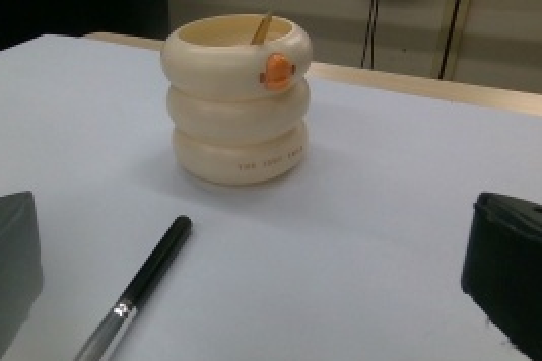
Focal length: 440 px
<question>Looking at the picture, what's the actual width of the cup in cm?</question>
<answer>roughly 9.7 cm</answer>
